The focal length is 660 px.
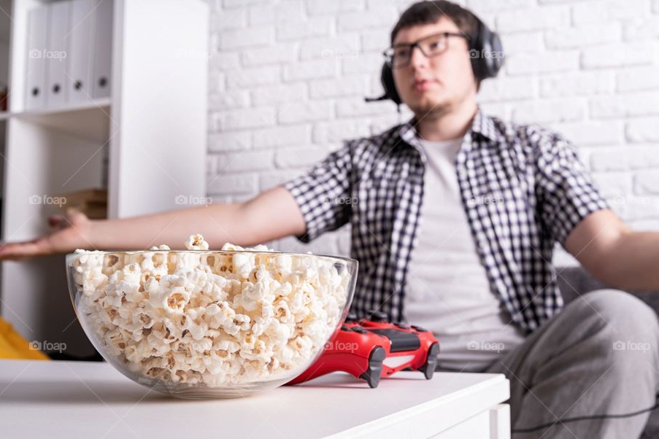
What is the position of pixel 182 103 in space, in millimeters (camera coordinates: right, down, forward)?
(-508, -400, 2296)

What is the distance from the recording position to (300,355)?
508mm

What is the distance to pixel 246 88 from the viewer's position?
2379 mm

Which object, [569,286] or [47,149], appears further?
[47,149]

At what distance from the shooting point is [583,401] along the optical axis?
1025mm

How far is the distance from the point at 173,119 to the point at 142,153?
19 cm

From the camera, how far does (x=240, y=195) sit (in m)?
2.32

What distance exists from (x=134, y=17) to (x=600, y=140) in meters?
1.48

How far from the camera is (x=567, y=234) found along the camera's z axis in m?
1.48

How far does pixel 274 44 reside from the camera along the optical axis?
2.35 m

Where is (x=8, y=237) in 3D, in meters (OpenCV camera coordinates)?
(-1.06, 0.06, 2.20)

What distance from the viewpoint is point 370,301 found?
160 cm

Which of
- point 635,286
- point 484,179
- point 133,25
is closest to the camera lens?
point 635,286

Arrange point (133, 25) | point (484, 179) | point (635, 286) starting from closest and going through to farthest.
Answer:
point (635, 286)
point (484, 179)
point (133, 25)

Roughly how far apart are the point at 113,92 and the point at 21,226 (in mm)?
562

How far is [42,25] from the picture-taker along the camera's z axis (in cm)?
225

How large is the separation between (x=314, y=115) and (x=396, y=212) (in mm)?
762

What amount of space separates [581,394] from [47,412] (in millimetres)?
834

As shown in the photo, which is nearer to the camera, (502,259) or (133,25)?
(502,259)

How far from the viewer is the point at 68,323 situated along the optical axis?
7.47 feet

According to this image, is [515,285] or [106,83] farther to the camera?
[106,83]

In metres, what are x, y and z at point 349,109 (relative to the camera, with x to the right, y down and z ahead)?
(0.07, -0.37, 2.21)

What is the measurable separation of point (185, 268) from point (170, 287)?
19mm
